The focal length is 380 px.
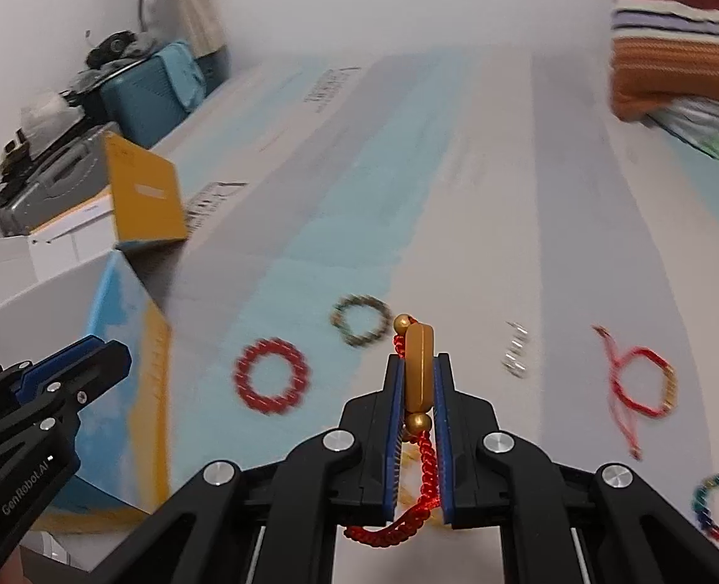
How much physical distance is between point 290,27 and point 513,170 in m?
1.010

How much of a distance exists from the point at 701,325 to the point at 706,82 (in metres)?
0.522

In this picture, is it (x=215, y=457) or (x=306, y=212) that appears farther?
(x=306, y=212)

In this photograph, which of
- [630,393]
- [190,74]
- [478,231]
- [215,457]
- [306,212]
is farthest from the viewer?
[190,74]

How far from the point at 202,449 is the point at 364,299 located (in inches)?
8.20

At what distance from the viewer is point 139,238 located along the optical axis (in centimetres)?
37.7

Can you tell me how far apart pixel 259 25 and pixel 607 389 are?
1.416 metres

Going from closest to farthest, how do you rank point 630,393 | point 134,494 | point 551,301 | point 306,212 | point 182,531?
point 182,531 < point 134,494 < point 630,393 < point 551,301 < point 306,212

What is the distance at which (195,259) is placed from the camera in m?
0.494

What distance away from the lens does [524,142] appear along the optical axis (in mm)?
574

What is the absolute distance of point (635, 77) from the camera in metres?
0.513

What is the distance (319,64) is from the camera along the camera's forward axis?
1.045 meters

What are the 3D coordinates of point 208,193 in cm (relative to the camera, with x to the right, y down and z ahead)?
(-28.1, -17.4, 64.8)

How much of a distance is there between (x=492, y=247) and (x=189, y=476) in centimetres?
38.1

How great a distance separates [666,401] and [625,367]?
0.161 ft

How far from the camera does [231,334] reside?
1.253 ft

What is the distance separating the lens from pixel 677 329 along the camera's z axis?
0.266 metres

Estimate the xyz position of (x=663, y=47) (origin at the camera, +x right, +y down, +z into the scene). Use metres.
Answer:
(0.543, -0.459, 0.431)

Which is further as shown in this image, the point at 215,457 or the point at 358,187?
the point at 358,187

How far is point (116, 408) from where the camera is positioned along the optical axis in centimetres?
25.1

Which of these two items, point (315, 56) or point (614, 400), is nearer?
point (614, 400)

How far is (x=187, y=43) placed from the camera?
40.24 inches

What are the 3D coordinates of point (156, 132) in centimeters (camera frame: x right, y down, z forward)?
(-66.7, -48.3, 102.4)
